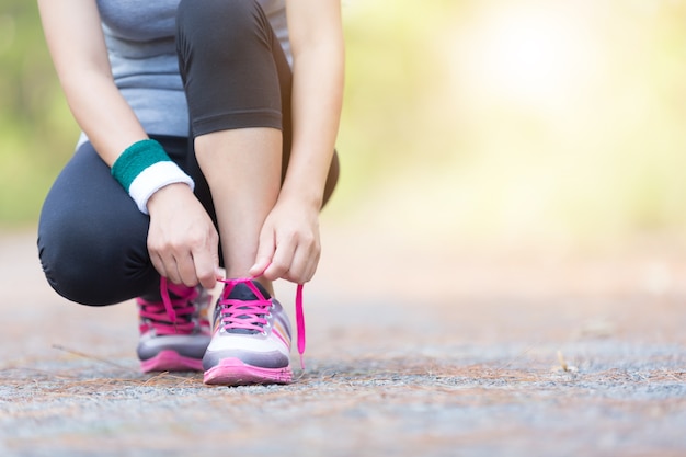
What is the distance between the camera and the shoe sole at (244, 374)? 1.6 m
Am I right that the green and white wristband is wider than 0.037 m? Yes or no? yes
